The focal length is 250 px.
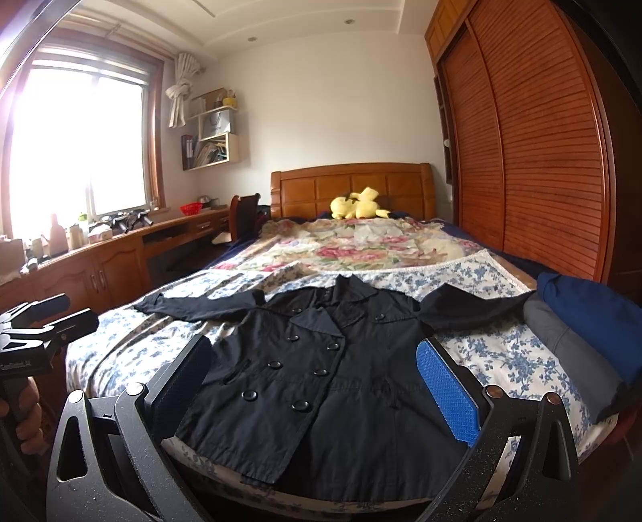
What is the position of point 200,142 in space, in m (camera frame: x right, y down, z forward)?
(-1.118, -1.214, 2.032)

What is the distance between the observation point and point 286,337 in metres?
0.55

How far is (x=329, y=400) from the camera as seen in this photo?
33.3 cm

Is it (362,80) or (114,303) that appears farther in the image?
(362,80)

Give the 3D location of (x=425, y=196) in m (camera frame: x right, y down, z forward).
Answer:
(0.973, -0.600, 1.935)

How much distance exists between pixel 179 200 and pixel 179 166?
0.35 metres

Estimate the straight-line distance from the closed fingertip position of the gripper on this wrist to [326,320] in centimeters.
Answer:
48.3

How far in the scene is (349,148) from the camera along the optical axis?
2.03 meters

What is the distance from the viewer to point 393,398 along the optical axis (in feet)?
1.03

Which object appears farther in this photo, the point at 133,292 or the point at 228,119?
the point at 228,119

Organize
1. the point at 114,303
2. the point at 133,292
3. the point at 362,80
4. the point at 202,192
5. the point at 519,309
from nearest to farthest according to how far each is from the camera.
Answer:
the point at 519,309, the point at 114,303, the point at 133,292, the point at 362,80, the point at 202,192

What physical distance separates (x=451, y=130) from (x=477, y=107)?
452mm

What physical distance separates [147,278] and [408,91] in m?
2.59

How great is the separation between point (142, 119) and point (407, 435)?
8.624 feet

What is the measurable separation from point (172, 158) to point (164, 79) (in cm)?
86.1

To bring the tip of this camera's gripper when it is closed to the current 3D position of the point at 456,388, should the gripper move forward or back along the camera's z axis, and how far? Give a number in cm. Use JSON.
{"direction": "back", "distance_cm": 6.0}

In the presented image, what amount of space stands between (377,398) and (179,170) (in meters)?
2.49

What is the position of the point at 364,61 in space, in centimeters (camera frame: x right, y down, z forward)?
(48.6, -194.9, 172.2)

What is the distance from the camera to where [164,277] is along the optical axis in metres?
1.51

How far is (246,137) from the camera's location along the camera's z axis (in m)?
2.15

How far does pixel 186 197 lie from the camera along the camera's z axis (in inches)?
85.56

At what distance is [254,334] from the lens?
0.55 m

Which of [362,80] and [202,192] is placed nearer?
[362,80]

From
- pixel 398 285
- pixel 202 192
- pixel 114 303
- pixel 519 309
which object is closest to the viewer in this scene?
pixel 519 309

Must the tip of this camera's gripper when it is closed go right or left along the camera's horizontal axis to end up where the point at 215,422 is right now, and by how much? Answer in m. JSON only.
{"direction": "left", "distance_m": 0.146}

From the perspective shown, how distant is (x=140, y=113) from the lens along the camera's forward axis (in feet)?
4.98

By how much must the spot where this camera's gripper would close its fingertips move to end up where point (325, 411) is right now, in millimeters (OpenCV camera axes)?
(16, 174, 184)
